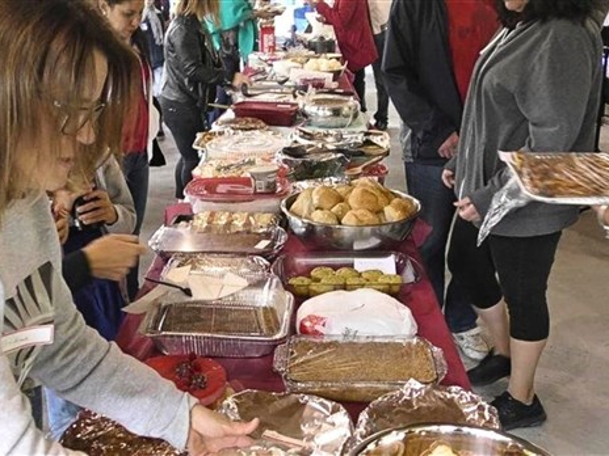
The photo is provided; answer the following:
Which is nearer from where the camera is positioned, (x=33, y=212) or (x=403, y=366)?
(x=33, y=212)

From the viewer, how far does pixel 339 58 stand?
14.2 ft

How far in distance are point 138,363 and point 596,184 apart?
826mm

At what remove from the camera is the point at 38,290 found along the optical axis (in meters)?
0.89

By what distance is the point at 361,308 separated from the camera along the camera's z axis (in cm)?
135

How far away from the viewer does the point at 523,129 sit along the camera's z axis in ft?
5.93

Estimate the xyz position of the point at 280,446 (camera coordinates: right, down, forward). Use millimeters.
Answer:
(-32, 291, 1005)

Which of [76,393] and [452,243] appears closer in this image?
[76,393]

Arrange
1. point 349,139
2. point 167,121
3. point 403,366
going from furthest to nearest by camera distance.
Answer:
1. point 167,121
2. point 349,139
3. point 403,366

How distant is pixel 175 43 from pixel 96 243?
82.4 inches

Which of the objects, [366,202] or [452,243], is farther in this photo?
[452,243]

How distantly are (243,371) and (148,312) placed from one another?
22 cm

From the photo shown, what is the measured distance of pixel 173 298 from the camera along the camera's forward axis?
1.38 metres

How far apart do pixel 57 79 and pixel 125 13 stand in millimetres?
1564

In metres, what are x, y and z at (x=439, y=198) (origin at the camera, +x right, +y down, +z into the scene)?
(0.43, -0.10, 2.43)

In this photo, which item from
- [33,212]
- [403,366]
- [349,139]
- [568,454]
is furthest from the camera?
[349,139]

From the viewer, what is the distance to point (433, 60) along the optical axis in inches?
93.6

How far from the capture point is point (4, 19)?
0.67 m

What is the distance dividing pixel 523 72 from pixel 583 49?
0.14 m

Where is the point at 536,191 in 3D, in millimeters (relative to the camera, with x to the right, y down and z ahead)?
(386, -60, 1256)

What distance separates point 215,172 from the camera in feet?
6.99

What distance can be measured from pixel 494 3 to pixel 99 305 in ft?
4.30

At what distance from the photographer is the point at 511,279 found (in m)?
1.92
